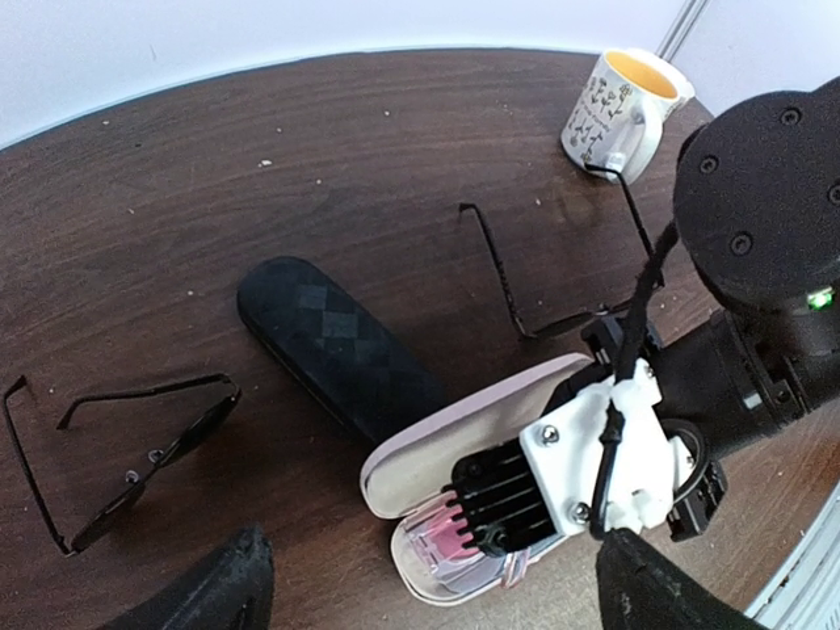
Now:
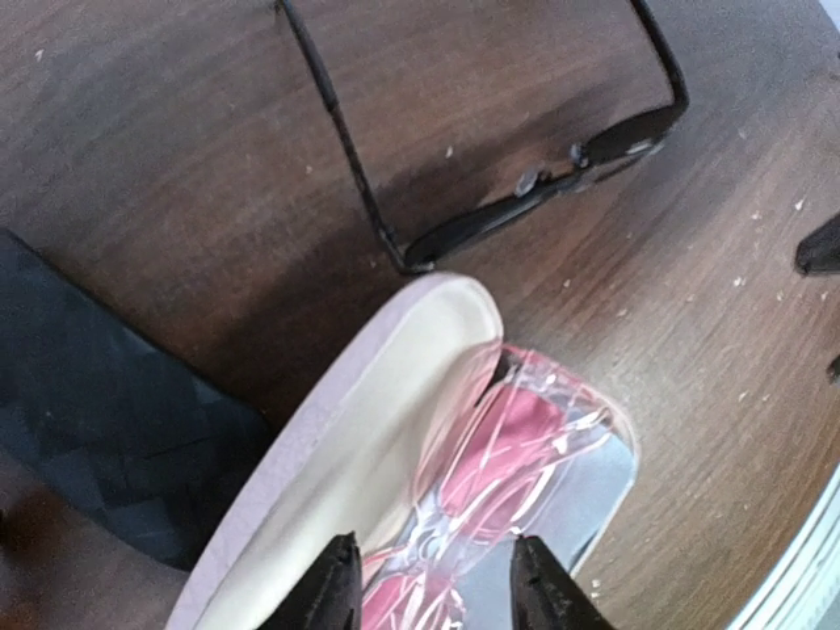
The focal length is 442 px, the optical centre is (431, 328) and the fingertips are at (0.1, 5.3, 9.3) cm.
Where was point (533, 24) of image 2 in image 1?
[588, 243]
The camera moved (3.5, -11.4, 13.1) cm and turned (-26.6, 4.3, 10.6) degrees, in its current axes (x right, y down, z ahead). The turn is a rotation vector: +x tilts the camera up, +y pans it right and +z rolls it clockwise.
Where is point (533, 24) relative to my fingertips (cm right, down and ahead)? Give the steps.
Same point in image 1: (588, 243)
Lens distortion: too large to triangulate
Depth by eye: about 18.0 cm
Right of the camera: about 5.1 cm
Down from the camera: about -15.1 cm
Offset = (right, down, depth) - fingertips = (5.1, -15.1, 18.0) - (0.1, 5.3, 9.3) = (5.0, -20.4, 8.7) cm
Is that point where the fingertips would close? no
